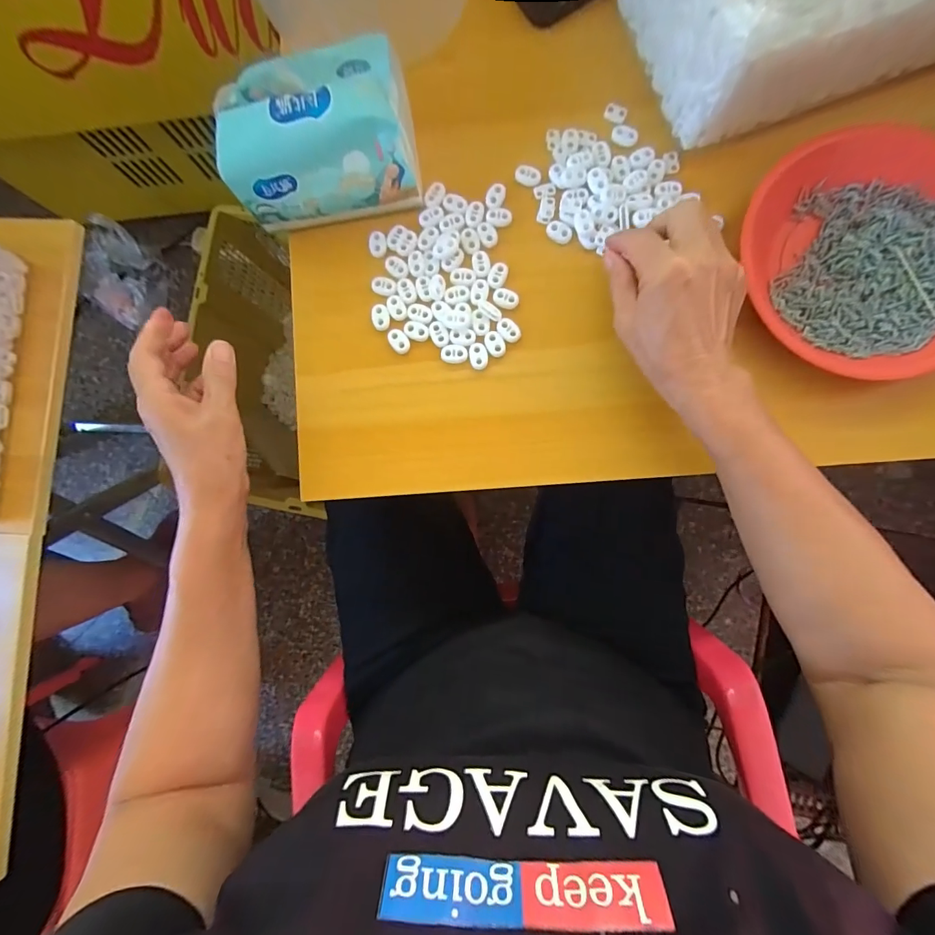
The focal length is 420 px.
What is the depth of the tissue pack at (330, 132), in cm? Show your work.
Endpoints: (215, 155), (411, 118)
True span ≈ 15.9 cm
Apparent span = sqrt((411 - 215)^2 + (155 - 118)^2) = 199 px
Distance from the camera = focal length * true span / apparent span = 420 * 15.9 / 199 = 33.6 cm
